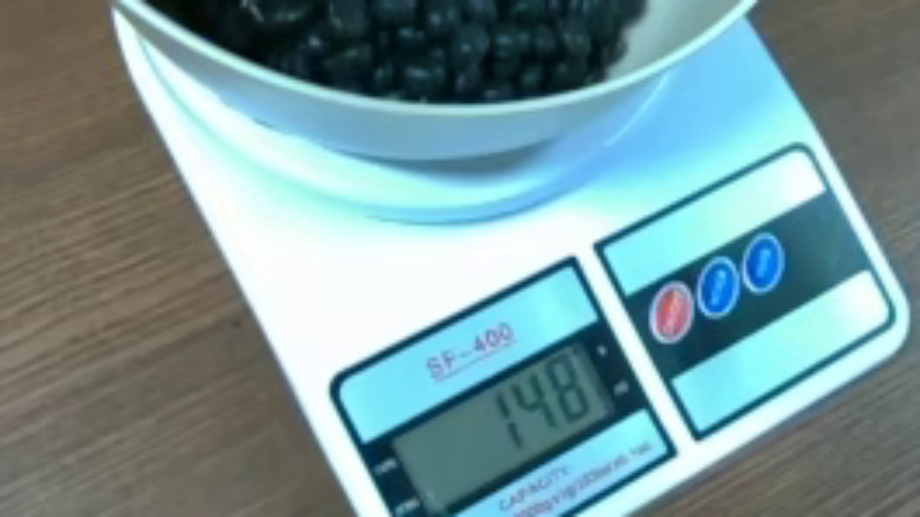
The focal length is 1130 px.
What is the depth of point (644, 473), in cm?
27.4
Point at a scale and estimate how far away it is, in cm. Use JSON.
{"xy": [557, 310], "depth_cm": 27.5}
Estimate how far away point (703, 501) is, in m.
0.292
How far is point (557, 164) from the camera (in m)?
0.270
